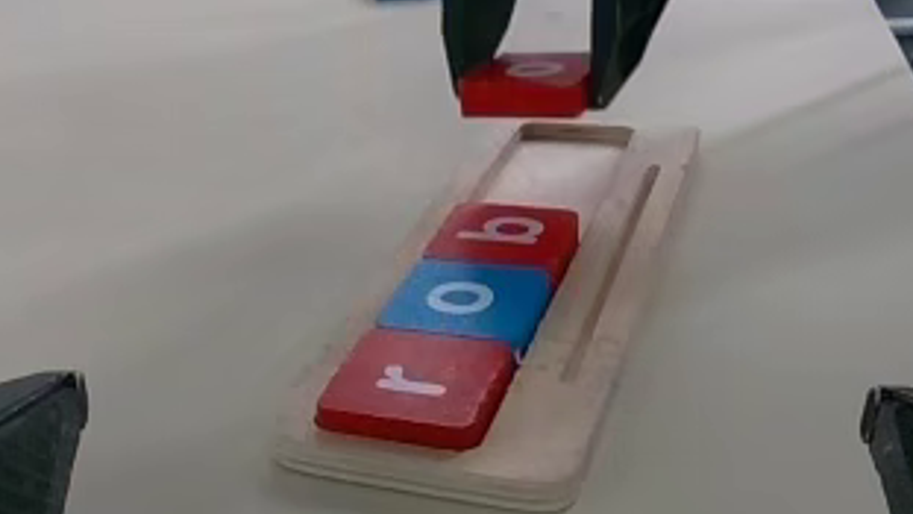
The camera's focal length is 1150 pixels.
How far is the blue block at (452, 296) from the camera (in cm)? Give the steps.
True size ≈ 3.3 cm
Edges: (400, 286), (544, 314)
Size in the image = √((544 − 400)² + (314 − 286)²) = 147 px
Distance = focal length × true size ÷ size in the image = 1150 × 3.3 ÷ 147 = 25.8 cm
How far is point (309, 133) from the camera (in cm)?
36.9
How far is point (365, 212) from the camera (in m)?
0.314
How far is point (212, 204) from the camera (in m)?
0.330
